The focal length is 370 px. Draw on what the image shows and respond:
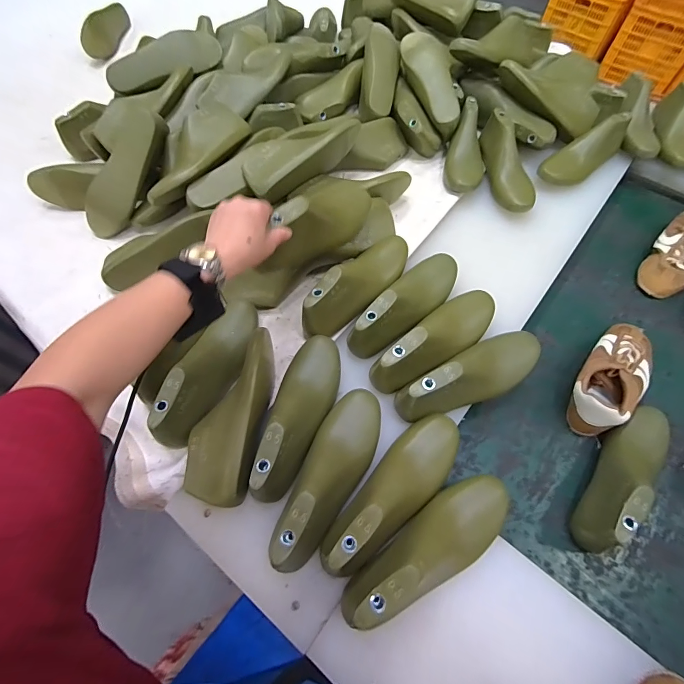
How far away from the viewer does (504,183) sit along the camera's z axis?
714mm

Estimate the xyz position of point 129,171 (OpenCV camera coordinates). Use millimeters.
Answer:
(-364, -291, 624)

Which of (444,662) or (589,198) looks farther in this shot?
(589,198)

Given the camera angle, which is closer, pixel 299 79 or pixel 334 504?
pixel 334 504

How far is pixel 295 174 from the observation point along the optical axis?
641 mm

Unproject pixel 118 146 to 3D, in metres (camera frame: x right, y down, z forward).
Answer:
(-0.387, -0.339, 0.633)

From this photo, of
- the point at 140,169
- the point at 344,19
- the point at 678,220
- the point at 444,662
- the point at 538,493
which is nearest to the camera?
the point at 444,662

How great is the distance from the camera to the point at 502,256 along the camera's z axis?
0.667 metres

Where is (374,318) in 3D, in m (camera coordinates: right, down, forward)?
(0.046, -0.033, 0.516)

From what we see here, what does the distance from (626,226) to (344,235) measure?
0.629 metres

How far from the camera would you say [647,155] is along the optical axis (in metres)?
0.766

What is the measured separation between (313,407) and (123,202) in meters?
0.511

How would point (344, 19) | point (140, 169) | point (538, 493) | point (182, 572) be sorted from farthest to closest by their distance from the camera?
point (182, 572), point (344, 19), point (140, 169), point (538, 493)

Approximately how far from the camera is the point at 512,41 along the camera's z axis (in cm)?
78.0

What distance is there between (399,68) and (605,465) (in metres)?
0.861

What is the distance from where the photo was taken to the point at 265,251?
426 mm

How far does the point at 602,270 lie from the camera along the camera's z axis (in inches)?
28.14

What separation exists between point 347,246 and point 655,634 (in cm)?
66.6

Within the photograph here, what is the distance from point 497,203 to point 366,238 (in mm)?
277

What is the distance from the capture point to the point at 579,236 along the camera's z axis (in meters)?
0.694

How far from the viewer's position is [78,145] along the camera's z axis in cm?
75.4

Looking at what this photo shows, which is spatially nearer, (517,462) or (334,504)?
(334,504)

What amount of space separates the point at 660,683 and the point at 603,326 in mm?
487
